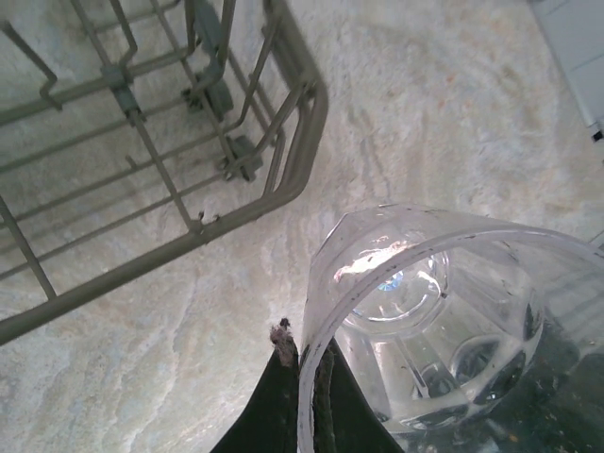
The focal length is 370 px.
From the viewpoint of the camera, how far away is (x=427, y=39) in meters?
0.330

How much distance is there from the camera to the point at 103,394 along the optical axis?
9.68 inches

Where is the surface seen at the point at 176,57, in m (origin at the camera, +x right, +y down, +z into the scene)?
(-0.091, -0.125, 0.267)

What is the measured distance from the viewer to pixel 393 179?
31.3 cm

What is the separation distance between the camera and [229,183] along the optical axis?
10.88 inches

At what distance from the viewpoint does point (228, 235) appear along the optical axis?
0.898 ft

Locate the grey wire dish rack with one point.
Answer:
[293,179]

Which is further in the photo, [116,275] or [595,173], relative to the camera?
[595,173]

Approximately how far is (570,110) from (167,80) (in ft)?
1.267

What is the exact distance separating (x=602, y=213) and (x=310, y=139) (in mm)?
394

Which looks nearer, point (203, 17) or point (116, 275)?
point (116, 275)

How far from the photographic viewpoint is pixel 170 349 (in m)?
0.259

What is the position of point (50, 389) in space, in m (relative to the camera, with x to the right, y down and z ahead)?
(-0.163, 0.105, 0.238)

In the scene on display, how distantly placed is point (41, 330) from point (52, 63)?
17.9 cm

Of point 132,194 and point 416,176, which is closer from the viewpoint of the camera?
point 132,194

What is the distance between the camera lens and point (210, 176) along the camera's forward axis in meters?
0.272

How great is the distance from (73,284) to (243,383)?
5.35 inches

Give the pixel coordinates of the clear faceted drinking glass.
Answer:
(444,321)

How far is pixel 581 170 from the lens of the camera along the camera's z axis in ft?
1.219
